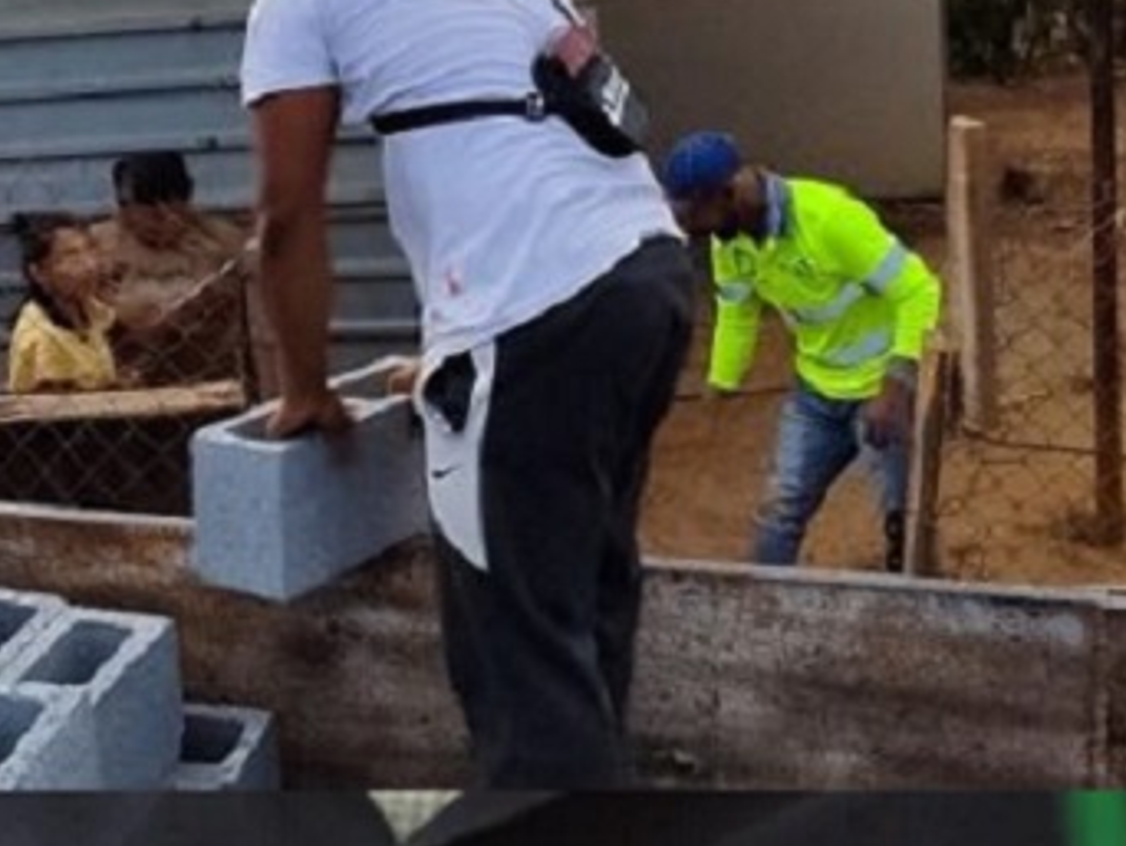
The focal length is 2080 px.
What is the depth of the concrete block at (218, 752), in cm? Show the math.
Opposite edges: (172, 776), (281, 776)
Actual span ≈ 8.4 cm
Apparent span = 281 − 172 = 109 px
Distance from the camera = focal length × actual span ÷ apparent span = 2080 × 8.4 ÷ 109 = 160.3 cm
